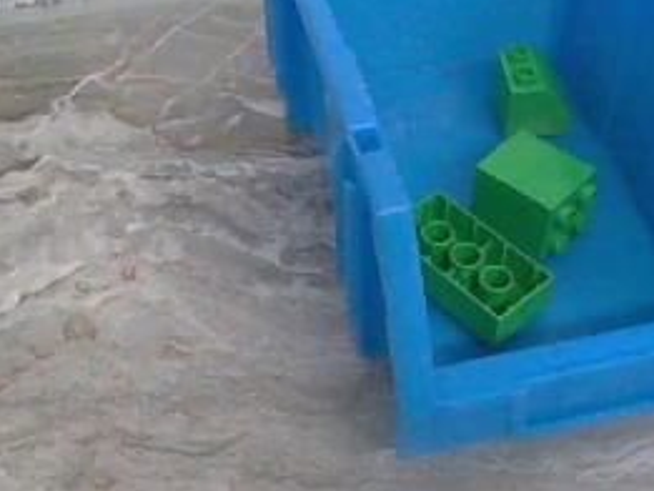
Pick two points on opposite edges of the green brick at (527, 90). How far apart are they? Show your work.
True span ≈ 2.9 cm
Edges: (499, 90), (562, 90)
Span in pixels = 562 − 499 = 63 px
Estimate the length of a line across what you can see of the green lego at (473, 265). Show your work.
True span ≈ 3.6 cm
Edges: (442, 307), (498, 233)
Span in pixels = √((498 − 442)² + (307 − 233)²) = 93 px
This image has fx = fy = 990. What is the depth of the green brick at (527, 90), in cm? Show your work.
Distance from the camera = focal length × true span / span in pixels = 990 × 2.9 / 63 = 45.6 cm
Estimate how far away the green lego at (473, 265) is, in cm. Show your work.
Distance from the camera = focal length × true span / span in pixels = 990 × 3.6 / 93 = 38.3 cm
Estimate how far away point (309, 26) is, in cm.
34.8
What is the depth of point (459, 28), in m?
0.47
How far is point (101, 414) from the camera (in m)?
0.39
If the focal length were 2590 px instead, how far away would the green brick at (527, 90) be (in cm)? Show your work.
Distance from the camera = focal length × true span / span in pixels = 2590 × 2.9 / 63 = 119.2 cm
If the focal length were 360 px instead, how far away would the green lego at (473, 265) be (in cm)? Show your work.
Distance from the camera = focal length × true span / span in pixels = 360 × 3.6 / 93 = 13.9 cm
